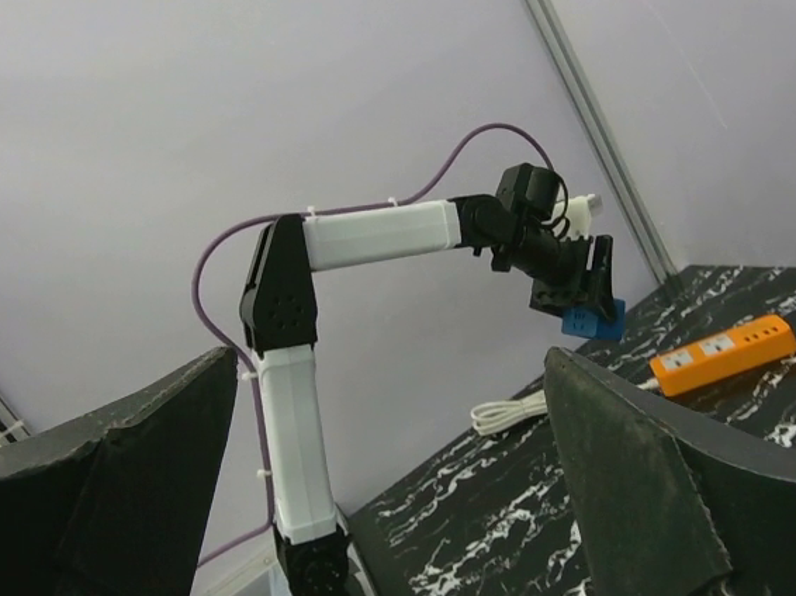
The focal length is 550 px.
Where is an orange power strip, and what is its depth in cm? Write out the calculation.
Position in the image: (762, 340)
Edge pixels: (717, 335), (731, 374)
Span in the image = √((731 - 717)² + (374 - 335)²) = 41 px
True span ≈ 5.0 cm
Distance = focal length · true span / span in the image = 550 · 5.0 / 41 = 67.1 cm
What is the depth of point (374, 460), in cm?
90.9
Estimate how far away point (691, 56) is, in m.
0.749
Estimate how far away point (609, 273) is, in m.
0.711
